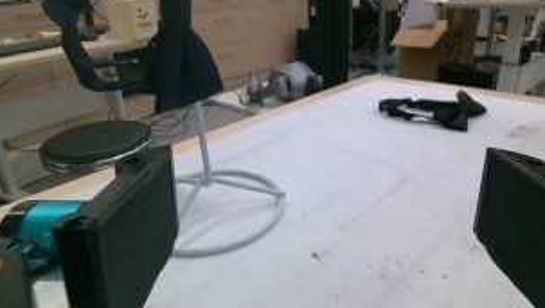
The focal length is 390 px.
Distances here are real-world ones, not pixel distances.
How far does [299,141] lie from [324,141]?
3.1 cm

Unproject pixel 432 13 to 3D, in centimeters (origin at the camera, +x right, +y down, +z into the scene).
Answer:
(173.2, -151.9, 412.1)

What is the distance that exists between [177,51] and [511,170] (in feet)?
0.617

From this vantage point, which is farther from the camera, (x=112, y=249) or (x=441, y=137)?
(x=441, y=137)

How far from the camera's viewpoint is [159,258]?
9.0 centimetres

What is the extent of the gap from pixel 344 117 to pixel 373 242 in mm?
288

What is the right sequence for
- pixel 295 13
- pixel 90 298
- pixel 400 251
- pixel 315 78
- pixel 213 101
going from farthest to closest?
pixel 295 13 > pixel 213 101 > pixel 315 78 > pixel 400 251 > pixel 90 298

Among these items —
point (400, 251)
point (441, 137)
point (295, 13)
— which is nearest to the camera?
point (400, 251)

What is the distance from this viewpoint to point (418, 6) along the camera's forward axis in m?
4.006

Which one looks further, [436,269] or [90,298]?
[436,269]

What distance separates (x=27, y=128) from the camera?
1.681 metres

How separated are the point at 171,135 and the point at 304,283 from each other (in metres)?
2.185

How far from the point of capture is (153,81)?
23.5 cm

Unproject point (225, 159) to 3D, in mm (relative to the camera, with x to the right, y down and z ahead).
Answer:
(-53, 6, 451)

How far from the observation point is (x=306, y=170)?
0.413 m

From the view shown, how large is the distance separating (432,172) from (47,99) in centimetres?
176.7

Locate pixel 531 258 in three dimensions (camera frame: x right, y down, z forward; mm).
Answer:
(53, 21, 78)

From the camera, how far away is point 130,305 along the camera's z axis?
0.076 m

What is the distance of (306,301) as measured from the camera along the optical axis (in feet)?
0.806

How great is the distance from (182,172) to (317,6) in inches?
135.67

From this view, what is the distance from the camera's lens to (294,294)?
0.826ft

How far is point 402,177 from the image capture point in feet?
1.265

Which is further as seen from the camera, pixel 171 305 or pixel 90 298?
pixel 171 305
